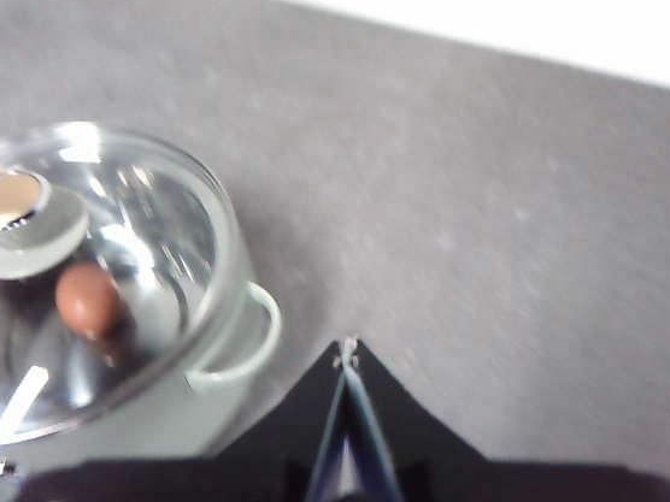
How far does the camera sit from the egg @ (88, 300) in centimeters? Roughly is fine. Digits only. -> 39
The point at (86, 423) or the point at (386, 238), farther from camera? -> point at (386, 238)
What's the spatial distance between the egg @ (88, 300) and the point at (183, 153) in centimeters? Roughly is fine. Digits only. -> 12
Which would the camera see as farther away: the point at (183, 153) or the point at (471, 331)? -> point at (471, 331)
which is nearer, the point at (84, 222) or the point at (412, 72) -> point at (84, 222)
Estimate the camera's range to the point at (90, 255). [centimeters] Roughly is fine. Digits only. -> 44
